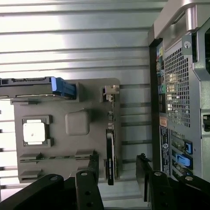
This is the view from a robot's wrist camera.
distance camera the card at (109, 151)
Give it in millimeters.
It's about 284 mm away.
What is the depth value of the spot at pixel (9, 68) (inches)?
The depth is 14.4 in.
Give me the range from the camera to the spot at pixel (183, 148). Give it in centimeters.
Maybe 24.2 cm.
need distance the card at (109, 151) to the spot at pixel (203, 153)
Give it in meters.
Somewhere around 0.140 m.
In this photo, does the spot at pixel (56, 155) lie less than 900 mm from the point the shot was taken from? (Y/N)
Y.
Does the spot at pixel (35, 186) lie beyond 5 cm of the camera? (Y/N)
Y.
